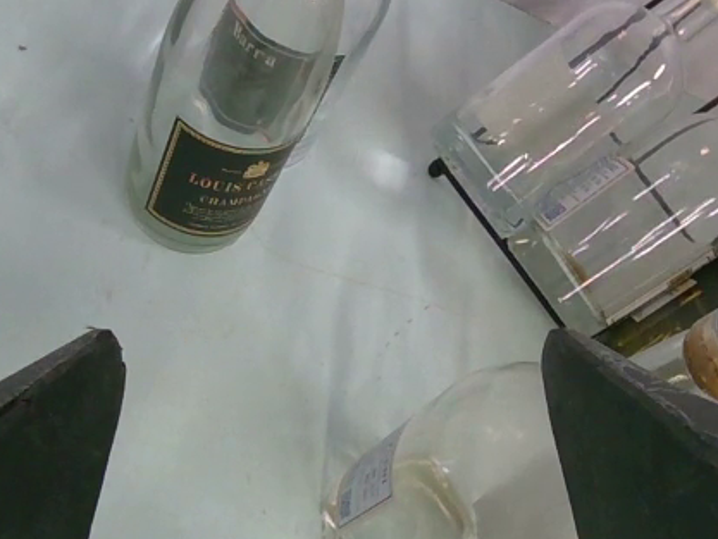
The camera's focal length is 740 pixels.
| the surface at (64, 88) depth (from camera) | 467 mm |
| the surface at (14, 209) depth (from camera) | 411 mm |
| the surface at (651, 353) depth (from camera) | 465 mm |
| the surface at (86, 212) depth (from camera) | 428 mm |
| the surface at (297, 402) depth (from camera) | 423 mm |
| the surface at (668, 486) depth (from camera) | 95 mm |
